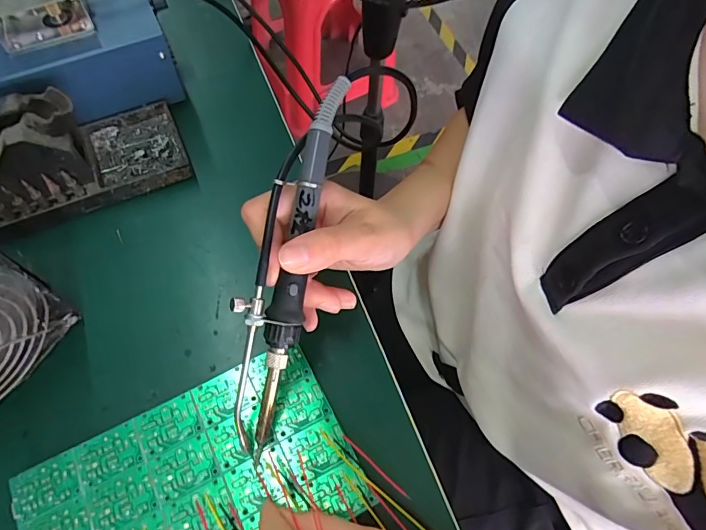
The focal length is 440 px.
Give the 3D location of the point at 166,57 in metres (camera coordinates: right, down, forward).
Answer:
(-0.146, -0.162, 0.331)

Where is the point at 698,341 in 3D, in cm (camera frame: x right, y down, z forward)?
(14.2, 3.2, 19.6)

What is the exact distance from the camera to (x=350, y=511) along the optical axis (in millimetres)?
235

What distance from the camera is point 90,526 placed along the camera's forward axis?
0.721 feet

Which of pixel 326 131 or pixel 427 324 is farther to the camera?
pixel 427 324

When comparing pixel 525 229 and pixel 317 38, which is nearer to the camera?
pixel 525 229

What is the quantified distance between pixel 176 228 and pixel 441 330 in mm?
238

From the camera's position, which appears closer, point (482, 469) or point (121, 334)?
point (121, 334)

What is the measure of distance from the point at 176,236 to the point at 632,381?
29.0 cm

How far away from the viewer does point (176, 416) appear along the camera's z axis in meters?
0.248

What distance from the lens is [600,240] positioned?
0.218 metres

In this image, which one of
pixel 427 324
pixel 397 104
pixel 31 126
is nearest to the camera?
pixel 31 126

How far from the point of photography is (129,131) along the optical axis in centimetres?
35.1

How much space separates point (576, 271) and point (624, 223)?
0.101ft

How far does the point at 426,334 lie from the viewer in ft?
1.466

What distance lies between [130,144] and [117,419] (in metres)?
0.215

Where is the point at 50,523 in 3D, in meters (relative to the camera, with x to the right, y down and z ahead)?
(-0.160, 0.136, 0.218)

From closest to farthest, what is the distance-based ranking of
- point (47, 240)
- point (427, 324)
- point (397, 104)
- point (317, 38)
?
point (47, 240)
point (427, 324)
point (317, 38)
point (397, 104)

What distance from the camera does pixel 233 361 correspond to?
0.279m

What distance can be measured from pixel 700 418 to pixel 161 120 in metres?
0.393

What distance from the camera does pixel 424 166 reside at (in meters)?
0.356

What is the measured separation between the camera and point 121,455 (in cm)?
23.6

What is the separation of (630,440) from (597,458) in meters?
0.030
